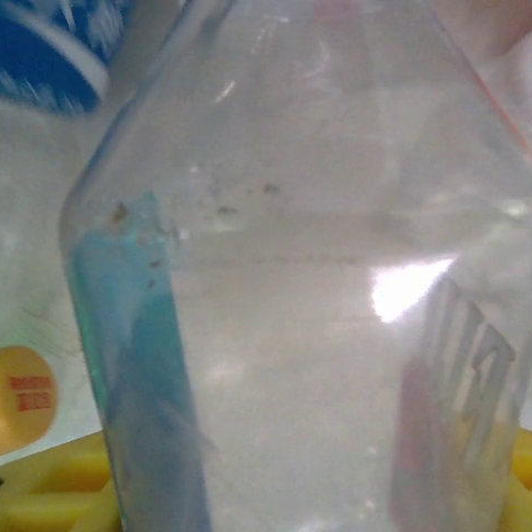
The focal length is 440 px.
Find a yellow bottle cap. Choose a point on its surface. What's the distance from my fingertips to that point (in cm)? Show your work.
Where the fingertips would meet: at (311, 432), depth ≈ 9.3 cm
Yellow bottle cap: at (7, 385), depth ≈ 11.9 cm
Ahead = object depth − fingertip depth = 11.9 − 9.3 = 2.6 cm
Right of the fingertips ≈ -8.4 cm
Down from the fingertips ≈ -0.3 cm
Distance = √(ahead² + right² + down²) = √(2.6² + (-8.4)² + (-0.3)²) = 8.8 cm
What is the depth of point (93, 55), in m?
0.10
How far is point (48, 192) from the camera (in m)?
0.14
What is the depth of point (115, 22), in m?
0.10
